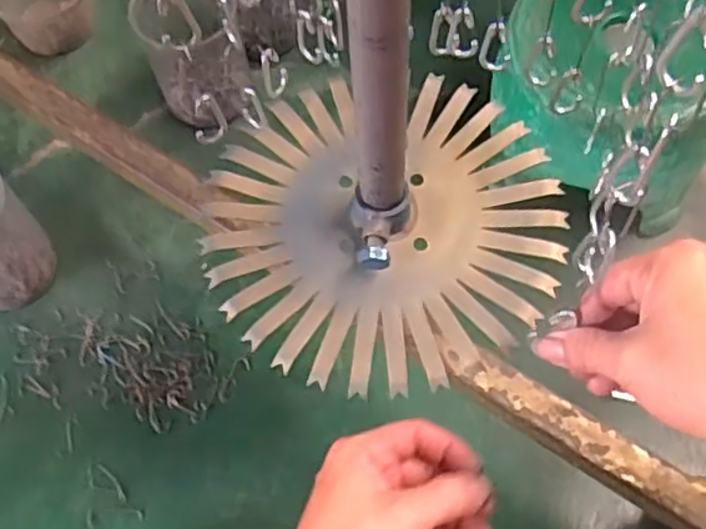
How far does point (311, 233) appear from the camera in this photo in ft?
1.450

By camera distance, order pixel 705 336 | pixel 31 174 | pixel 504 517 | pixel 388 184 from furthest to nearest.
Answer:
pixel 31 174 > pixel 504 517 > pixel 388 184 > pixel 705 336

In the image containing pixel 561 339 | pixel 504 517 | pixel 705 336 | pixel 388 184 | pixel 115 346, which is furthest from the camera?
pixel 115 346

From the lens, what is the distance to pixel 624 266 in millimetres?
326

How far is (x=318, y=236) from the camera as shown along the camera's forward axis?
0.440 meters

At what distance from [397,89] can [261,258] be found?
0.149m

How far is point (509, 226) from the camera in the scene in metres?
0.436

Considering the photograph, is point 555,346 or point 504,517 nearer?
point 555,346

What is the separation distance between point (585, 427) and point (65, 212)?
1.834 feet

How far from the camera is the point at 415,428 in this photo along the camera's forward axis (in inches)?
15.66

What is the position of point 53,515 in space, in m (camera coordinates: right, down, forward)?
(-0.263, 0.220, 0.659)

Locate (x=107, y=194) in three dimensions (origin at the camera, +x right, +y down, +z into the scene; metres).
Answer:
(-0.261, -0.075, 0.800)

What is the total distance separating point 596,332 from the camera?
335 millimetres

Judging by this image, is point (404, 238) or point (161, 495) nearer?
point (404, 238)

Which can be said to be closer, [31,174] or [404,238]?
[404,238]

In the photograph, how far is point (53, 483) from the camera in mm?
672

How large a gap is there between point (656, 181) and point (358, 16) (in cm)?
50.1

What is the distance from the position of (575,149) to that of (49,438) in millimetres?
539

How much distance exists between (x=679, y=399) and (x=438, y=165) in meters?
0.214

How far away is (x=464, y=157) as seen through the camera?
46.0 cm

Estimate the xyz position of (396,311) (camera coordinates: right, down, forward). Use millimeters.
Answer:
(24, 26, 422)

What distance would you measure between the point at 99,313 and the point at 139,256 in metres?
0.072

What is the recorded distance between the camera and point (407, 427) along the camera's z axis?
1.302 ft
